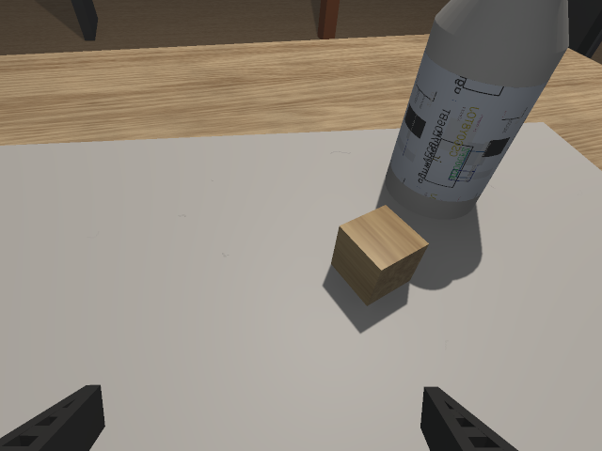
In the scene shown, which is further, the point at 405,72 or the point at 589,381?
the point at 405,72

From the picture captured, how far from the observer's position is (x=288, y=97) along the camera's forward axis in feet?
1.02

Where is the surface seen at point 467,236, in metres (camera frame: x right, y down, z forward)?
(0.098, 0.006, 0.208)

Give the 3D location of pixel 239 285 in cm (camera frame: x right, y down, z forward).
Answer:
(-3.0, 2.9, 17.4)

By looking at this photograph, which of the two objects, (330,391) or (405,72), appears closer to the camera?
(330,391)

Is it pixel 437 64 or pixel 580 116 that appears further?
pixel 580 116

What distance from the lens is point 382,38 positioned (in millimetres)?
427

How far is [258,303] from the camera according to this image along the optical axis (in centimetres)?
16.8

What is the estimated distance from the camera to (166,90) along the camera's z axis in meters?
0.30

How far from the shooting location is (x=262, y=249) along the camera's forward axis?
19.1 centimetres

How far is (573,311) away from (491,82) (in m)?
0.12

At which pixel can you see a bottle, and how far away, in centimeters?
(472, 99), 16.2 centimeters

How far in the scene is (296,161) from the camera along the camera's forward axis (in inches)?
9.69

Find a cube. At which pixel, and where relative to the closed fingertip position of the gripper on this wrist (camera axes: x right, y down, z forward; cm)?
(377, 254), offset (4.6, -4.6, 4.2)

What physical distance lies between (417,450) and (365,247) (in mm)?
79

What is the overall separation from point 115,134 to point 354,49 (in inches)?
10.81

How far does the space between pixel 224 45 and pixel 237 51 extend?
0.02 m

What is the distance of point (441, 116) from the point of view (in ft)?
0.57

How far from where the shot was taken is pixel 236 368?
0.481 ft
